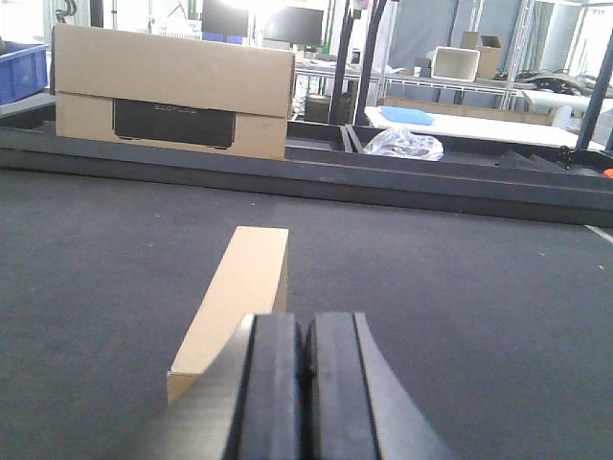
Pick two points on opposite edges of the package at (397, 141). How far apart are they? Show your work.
Real size ≈ 24.8 cm
Endpoints: (373, 139), (441, 146)
Apparent size = √((441 − 373)² + (146 − 139)²) = 68 px
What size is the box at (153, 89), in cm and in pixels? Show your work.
Real size ≈ 46.7 cm
Endpoints: (54, 79), (290, 105)
Apparent size = √((290 − 54)² + (105 − 79)²) = 237 px
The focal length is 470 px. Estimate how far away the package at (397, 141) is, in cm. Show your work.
Distance = focal length × real size ÷ apparent size = 470 × 24.8 ÷ 68 = 171.4 cm
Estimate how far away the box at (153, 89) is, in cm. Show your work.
Distance = focal length × real size ÷ apparent size = 470 × 46.7 ÷ 237 = 92.6 cm
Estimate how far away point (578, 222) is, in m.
1.04
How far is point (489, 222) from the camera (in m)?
0.99
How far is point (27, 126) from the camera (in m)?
1.53
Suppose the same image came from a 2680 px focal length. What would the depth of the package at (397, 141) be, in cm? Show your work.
Distance = focal length × real size ÷ apparent size = 2680 × 24.8 ÷ 68 = 977.4 cm
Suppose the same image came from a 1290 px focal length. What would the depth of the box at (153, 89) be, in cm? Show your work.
Distance = focal length × real size ÷ apparent size = 1290 × 46.7 ÷ 237 = 254.2 cm
